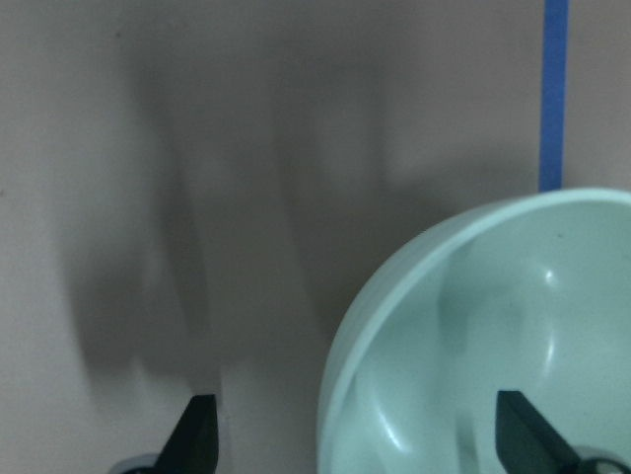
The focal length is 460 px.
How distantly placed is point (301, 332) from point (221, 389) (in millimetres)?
34

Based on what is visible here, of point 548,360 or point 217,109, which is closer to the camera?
point 217,109

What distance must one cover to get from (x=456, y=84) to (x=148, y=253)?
0.387 feet

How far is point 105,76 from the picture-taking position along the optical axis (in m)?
0.133

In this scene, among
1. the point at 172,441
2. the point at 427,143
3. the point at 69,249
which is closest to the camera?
the point at 172,441

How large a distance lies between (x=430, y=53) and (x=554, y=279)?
9.0 centimetres

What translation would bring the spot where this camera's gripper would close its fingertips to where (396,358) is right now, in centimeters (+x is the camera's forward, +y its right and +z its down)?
(0.1, 1.5, -1.5)

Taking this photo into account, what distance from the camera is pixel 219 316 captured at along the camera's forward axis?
154 millimetres

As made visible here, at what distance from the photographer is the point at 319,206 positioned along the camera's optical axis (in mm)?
155

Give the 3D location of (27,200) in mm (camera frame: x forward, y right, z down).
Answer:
(134, -86, -11)

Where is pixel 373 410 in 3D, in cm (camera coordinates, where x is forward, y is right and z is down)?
(15.9, 1.9, 5.9)

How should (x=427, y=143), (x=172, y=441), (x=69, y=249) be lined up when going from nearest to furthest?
(x=172, y=441)
(x=69, y=249)
(x=427, y=143)

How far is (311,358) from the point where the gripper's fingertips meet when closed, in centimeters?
2.1

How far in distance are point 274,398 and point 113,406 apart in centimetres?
5.4

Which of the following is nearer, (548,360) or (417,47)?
(417,47)

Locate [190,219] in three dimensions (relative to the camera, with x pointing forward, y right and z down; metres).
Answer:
(0.146, -0.041, -0.006)

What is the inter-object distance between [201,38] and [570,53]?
0.130 metres

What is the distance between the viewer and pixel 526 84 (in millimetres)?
164

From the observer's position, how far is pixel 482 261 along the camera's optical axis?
0.159 metres

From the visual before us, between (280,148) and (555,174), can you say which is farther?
(555,174)

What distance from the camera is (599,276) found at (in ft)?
0.496

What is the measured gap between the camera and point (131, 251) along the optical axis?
0.473 ft

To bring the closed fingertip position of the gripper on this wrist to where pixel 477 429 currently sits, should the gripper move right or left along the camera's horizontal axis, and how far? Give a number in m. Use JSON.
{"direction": "right", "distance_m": 0.048}

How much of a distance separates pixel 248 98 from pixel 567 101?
0.386ft

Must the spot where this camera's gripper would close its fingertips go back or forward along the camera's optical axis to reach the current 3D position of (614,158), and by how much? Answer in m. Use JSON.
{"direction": "forward", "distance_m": 0.019}

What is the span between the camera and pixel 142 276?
14.6 cm

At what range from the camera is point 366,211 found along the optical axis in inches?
6.28
